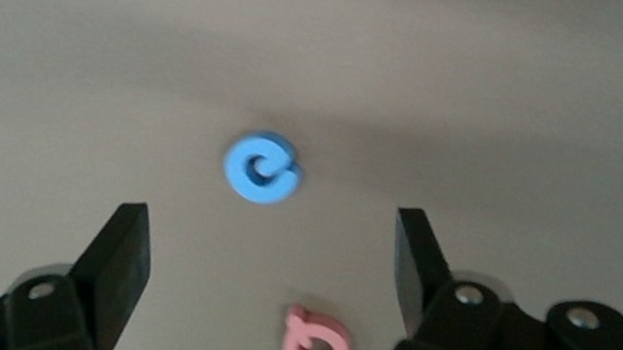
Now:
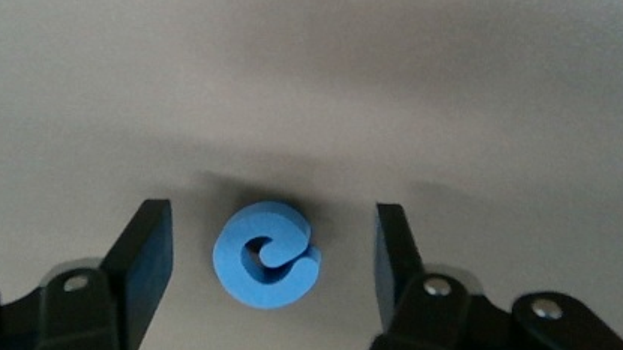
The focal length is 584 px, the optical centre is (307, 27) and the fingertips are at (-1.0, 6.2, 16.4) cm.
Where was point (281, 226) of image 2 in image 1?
[271, 148]
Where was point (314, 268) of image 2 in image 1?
[296, 178]
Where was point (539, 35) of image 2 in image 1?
[454, 26]
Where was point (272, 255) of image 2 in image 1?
[265, 168]
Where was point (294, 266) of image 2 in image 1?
[282, 177]
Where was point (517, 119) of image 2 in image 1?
[438, 83]
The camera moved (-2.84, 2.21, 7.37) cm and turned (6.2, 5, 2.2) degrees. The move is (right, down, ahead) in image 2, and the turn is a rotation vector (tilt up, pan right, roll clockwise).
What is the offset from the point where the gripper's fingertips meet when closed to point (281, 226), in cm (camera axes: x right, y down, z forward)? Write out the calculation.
Same point in image 1: (271, 148)
Lens distortion: small
With the camera's turn undone = (271, 148) rotated by (-6.2, -5, -2.2) degrees = (224, 220)
Shift in x = 224 − 281 = -57 px
Pixels from centre = 224 − 307 = -83 px
Depth = (focal length × move right − pixels from centre × move ahead) ÷ shift = (584 × (-2.84) − (-83) × 7.37) ÷ (-57) = (-1658.56 − (-611.71)) ÷ (-57) = -1046.85 ÷ (-57) = 18.4 cm
Right of the camera = (x − centre x) × depth ÷ focal length = (281 − 307) × 18.4 ÷ 584 = -0.8 cm
Down from the camera = (y − centre y) × depth ÷ focal length = (226 − 27) × 18.4 ÷ 584 = 6.3 cm
Offset = (right, down, depth) − fingertips = (-0.8, 6.3, 18.4) − (-1.0, 6.2, 16.4) = (0.2, 0.1, 2.0) cm
Between the fingers? no
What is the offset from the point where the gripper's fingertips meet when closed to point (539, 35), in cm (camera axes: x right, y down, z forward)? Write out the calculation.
Same point in image 1: (454, 26)
Lens distortion: small
With the camera's turn undone = (454, 26) rotated by (-6.2, -5, -2.2) degrees = (402, 84)
Shift in x = 402 − 539 = -137 px
Pixels from centre = 402 − 307 = 95 px
Depth = (focal length × move right − pixels from centre × move ahead) ÷ shift = (584 × (-2.84) − 95 × 7.37) ÷ (-137) = (-1658.56 − 700.15) ÷ (-137) = -2358.71 ÷ (-137) = 17.2 cm
Right of the camera = (x − centre x) × depth ÷ focal length = (539 − 307) × 17.2 ÷ 584 = 6.8 cm
Down from the camera = (y − centre y) × depth ÷ focal length = (35 − 27) × 17.2 ÷ 584 = 0.2 cm
Offset = (right, down, depth) − fingertips = (6.8, 0.2, 17.2) − (-1.0, 6.2, 16.4) = (7.8, -6.0, 0.8) cm
Between the fingers? no
